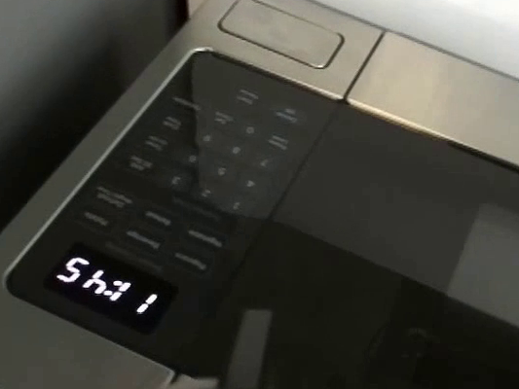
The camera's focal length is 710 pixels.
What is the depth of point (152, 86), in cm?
36.5
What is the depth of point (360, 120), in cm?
37.3
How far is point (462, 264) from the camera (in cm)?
33.6
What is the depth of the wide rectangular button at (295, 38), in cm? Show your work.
True size: about 6.4 cm
Edges: (228, 11), (334, 54)
Size in the image = sqrt((334 - 228)^2 + (54 - 11)^2) = 114 px
Distance = focal length * true size / size in the image = 710 * 6.4 / 114 = 39.9 cm
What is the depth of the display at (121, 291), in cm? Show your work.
True size: about 5.0 cm
Edges: (59, 263), (164, 311)
Size in the image = sqrt((164 - 59)^2 + (311 - 263)^2) = 115 px
Distance = focal length * true size / size in the image = 710 * 5.0 / 115 = 30.9 cm
